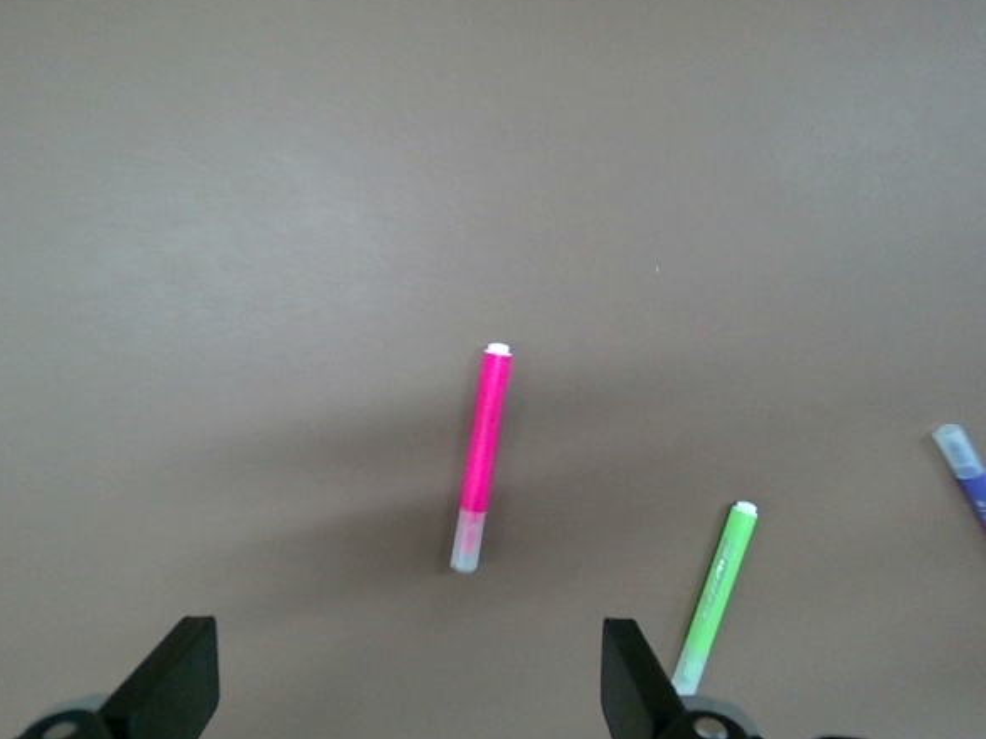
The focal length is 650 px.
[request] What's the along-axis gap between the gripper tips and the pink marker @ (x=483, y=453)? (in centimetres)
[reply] 20.6 cm
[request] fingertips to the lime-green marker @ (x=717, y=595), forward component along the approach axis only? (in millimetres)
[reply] 235 mm
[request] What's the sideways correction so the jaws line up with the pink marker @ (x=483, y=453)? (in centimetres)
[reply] right by 2.7 cm
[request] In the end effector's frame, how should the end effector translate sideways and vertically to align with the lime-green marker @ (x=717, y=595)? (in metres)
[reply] right by 0.175 m, then down by 0.089 m
